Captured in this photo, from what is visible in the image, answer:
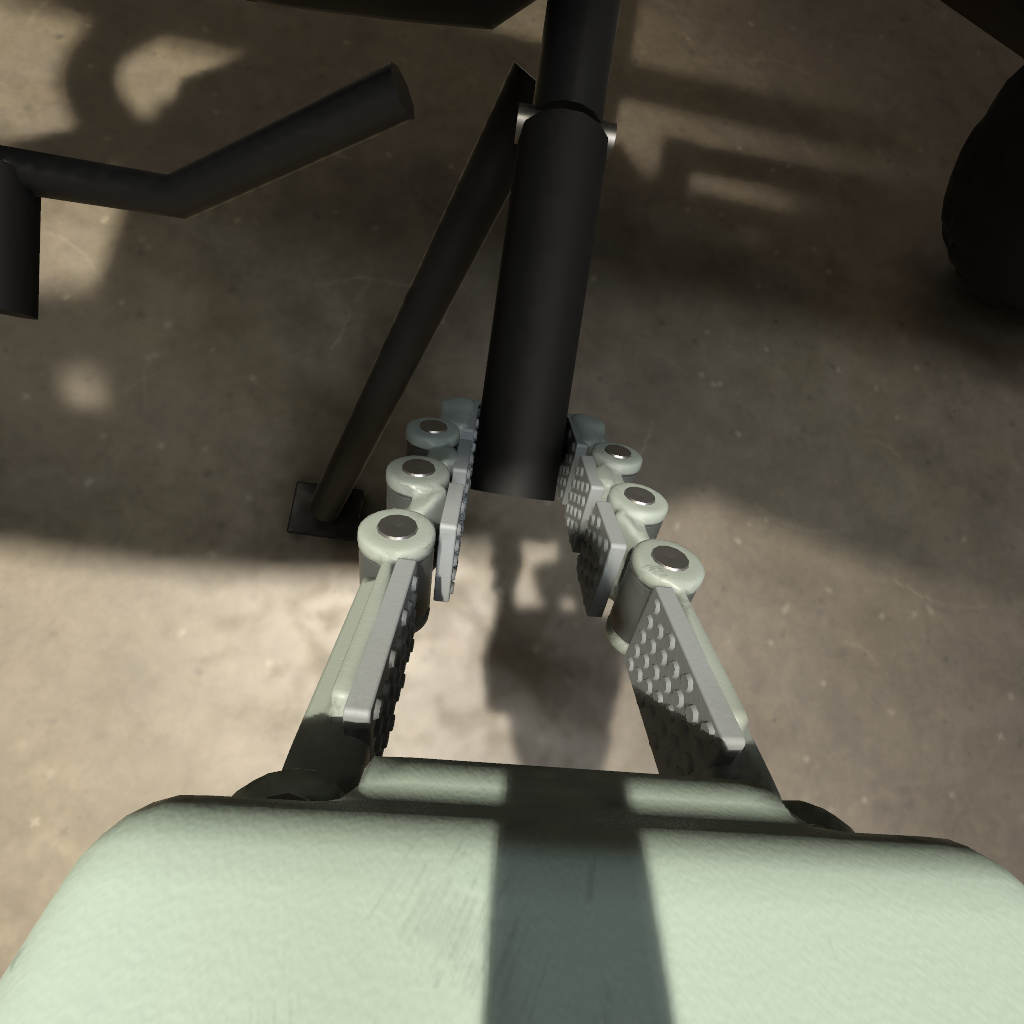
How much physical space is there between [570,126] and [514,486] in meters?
0.103

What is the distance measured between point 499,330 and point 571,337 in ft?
0.072

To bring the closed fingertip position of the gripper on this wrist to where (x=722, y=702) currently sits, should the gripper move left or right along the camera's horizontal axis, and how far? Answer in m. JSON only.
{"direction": "right", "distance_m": 0.029}

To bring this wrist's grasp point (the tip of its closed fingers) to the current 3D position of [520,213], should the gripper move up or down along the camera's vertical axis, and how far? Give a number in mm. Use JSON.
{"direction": "up", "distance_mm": 73}

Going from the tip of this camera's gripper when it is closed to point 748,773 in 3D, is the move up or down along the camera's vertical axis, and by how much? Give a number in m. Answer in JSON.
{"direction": "down", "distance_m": 0.053}

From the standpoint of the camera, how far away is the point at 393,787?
0.045 meters

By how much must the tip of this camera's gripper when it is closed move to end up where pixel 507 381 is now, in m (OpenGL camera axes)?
(-0.004, 0.024, 0.007)

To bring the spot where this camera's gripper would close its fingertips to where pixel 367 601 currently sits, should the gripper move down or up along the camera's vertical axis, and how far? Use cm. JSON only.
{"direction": "down", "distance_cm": 3.0}

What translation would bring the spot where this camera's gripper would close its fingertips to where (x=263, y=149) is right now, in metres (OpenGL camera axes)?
(-0.081, 0.100, -0.003)

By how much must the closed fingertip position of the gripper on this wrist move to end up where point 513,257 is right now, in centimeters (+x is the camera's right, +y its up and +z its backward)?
(-0.2, 6.0, 0.7)

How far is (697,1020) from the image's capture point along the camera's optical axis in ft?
0.104

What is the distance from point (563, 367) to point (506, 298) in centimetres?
2.7

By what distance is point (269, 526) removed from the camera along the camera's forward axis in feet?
1.176

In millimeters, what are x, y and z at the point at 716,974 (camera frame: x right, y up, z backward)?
(14, -33, -34)

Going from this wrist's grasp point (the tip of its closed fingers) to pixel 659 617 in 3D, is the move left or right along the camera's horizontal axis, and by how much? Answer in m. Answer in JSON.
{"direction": "right", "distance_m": 0.025}

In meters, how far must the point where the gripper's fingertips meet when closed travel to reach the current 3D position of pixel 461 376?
0.269

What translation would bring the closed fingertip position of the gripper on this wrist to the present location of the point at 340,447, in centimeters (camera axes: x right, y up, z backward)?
(-11.3, 2.6, -15.9)

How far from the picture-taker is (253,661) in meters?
0.341

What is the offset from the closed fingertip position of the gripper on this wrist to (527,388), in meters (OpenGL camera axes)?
(0.002, 0.021, 0.008)

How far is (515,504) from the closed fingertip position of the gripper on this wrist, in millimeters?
233
